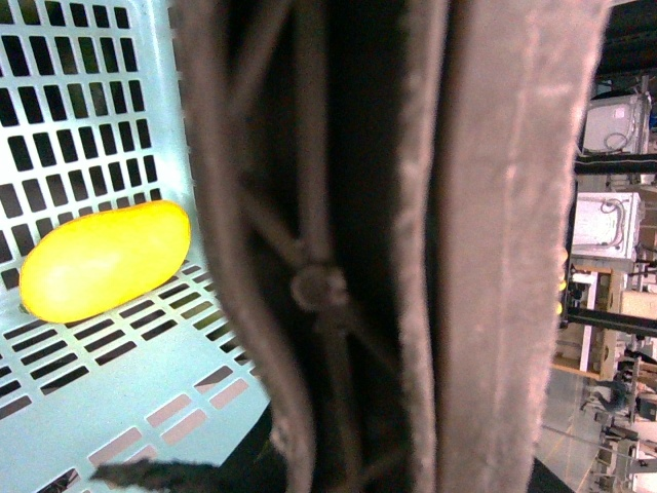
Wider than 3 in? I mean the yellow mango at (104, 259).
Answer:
No.
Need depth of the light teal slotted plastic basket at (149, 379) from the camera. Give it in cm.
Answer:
Roughly 23.6 cm.
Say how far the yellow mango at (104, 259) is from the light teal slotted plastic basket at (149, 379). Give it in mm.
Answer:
Roughly 80 mm.
